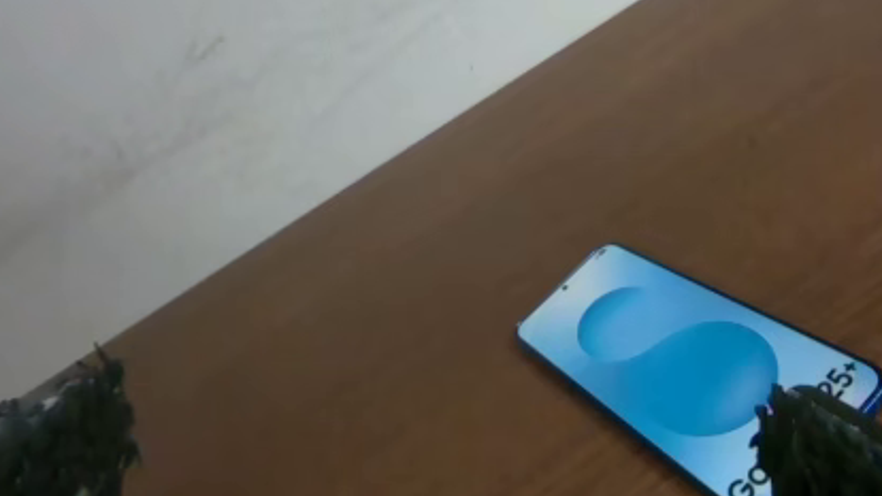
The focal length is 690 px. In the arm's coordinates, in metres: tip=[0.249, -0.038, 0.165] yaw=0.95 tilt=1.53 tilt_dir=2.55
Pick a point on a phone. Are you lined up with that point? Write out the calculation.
Phone: at (663, 348)
Where the gripper would land, going straight down: below the picture
Gap right in the picture ≈ 0.009 m
Gap up in the picture ≈ 0.161 m
Picture right, in the arm's axes = (cos(yaw), sin(yaw)) = (cos(0.95), sin(0.95)) = (0.582, 0.813)
Picture up, in the arm's axes = (-sin(yaw), cos(yaw)) = (-0.813, 0.582)
Move = gap right * picture right + gap up * picture up = 0.009 * (0.582, 0.813) + 0.161 * (-0.813, 0.582) = (-0.126, 0.101) m
New position = tip + move = (0.249, -0.038) + (-0.126, 0.101) = (0.123, 0.063) m
Distance to move = sqrt((-0.126)^2 + 0.101^2) = 0.161 m
Lined up (within 0.02 m)? 0.161 >= 0.02, so no
